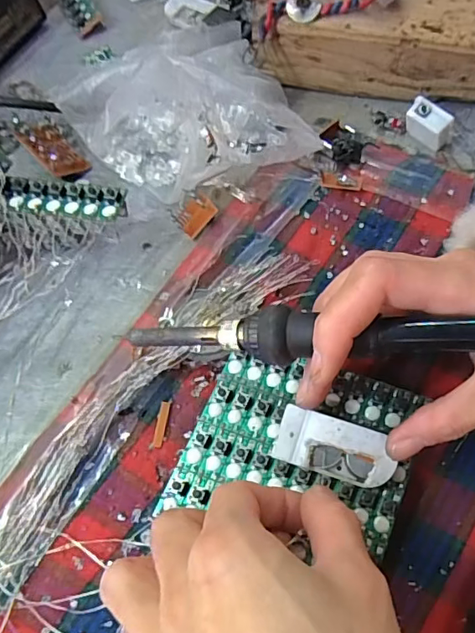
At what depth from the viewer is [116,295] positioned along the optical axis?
11.60 inches

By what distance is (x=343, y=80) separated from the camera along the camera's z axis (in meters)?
0.327

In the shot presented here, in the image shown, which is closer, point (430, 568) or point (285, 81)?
point (430, 568)

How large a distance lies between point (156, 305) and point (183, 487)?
0.324 feet

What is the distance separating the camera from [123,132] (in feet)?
1.104

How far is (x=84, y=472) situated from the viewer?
245 mm

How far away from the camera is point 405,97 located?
0.321 metres

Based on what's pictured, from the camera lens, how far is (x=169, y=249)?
30.3cm

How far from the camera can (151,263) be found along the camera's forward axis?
0.985 feet

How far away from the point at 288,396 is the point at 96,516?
0.325ft

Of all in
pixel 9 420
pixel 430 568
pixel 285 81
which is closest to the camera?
pixel 430 568

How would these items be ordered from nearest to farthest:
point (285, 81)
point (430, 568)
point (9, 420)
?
point (430, 568)
point (9, 420)
point (285, 81)

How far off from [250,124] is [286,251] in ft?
0.219

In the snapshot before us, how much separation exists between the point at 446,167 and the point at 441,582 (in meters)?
0.226

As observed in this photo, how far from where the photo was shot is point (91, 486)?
0.242 m

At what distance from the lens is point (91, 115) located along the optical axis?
0.348m

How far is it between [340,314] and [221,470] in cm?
9.1

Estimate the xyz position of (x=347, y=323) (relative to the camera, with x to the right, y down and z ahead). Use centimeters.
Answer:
(3.9, 0.4, 17.2)

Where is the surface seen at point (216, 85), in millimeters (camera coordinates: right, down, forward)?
(-4, -111, 283)

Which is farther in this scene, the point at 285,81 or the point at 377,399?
the point at 285,81

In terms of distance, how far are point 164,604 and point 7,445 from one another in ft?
0.477

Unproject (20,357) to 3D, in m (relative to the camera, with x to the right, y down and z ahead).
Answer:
(-0.102, 0.026, 0.287)
